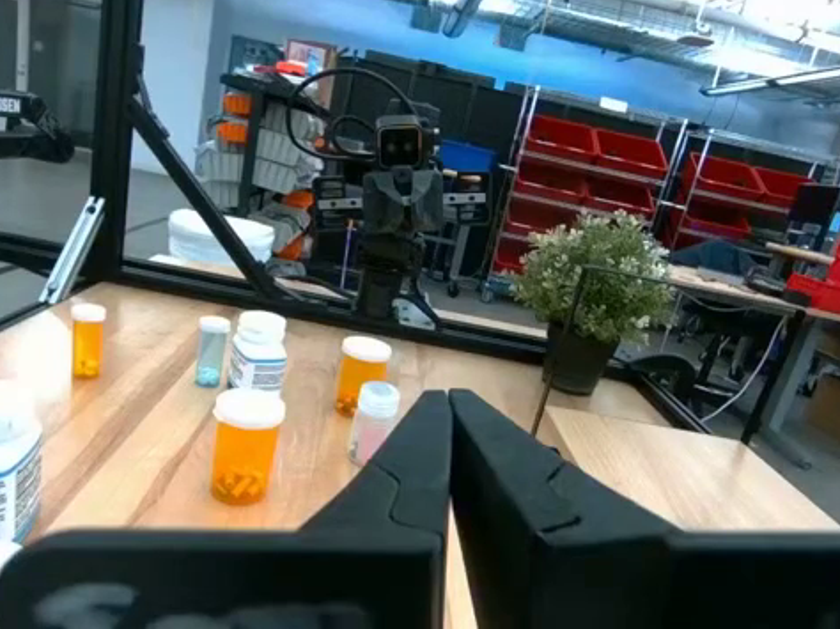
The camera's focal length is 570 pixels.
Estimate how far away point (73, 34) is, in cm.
418.9
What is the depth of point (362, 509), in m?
0.06
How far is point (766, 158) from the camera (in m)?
4.42
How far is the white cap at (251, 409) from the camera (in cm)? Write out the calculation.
Physical size ~ 4.6 cm
Endpoints: (213, 409), (284, 409)
Apparent size = 284 - 213 = 71 px
Distance from the camera = focal length * physical size / apparent size = 570 * 4.6 / 71 = 36.9 cm
